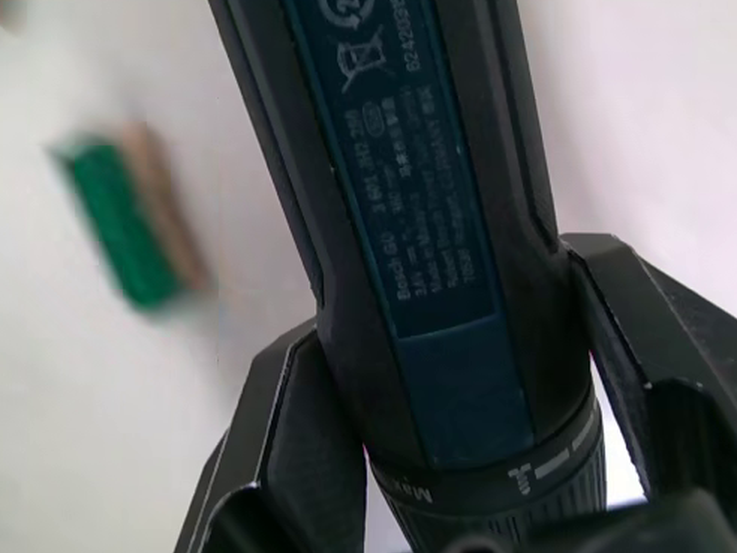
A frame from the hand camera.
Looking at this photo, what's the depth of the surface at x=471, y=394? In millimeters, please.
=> 72
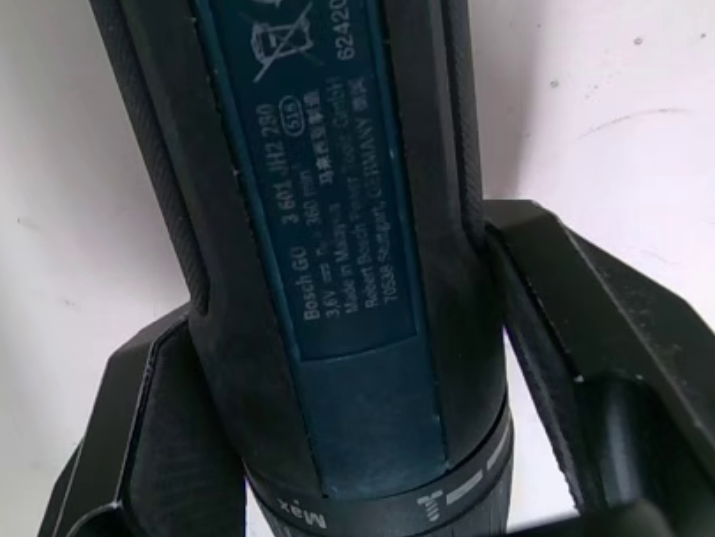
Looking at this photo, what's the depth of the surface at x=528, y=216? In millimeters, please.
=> 86
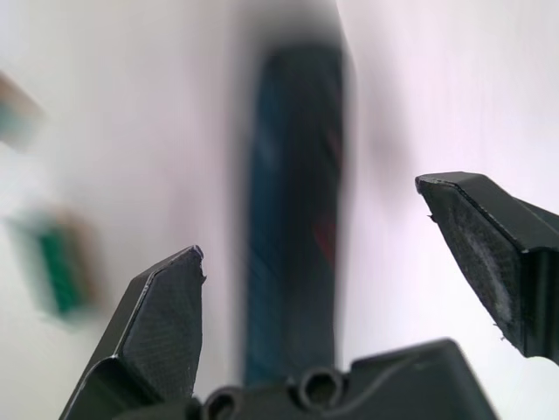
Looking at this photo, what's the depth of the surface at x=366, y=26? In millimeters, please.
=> 145
